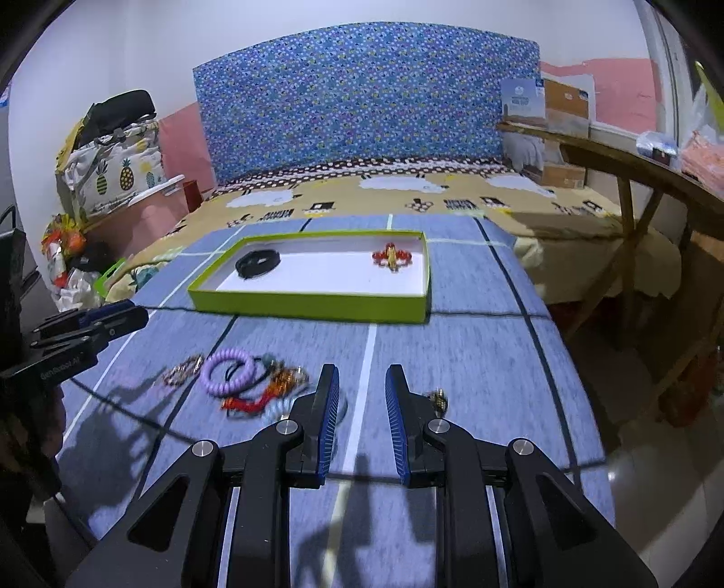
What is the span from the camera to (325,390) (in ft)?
0.325

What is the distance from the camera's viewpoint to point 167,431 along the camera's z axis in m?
0.173

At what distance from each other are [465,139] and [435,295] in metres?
1.381

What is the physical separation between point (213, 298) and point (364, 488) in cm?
25.7

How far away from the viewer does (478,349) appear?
0.225 meters

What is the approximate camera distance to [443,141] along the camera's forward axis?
4.142 feet

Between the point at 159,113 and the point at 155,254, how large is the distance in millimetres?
1304

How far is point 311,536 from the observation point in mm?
117

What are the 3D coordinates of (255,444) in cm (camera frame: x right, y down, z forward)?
(-3.0, 4.0, 6.8)

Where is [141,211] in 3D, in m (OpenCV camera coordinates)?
(-0.912, -0.389, 0.852)

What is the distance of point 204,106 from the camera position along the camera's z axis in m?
1.126

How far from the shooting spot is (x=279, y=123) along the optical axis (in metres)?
1.229

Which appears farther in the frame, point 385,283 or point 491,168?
point 491,168

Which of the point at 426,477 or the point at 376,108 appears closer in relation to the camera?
the point at 426,477

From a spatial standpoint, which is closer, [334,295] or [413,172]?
[334,295]

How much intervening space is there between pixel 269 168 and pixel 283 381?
1508 mm

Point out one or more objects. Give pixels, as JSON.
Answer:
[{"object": "gold stud", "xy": [438, 400]}]

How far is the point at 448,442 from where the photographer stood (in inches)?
2.78
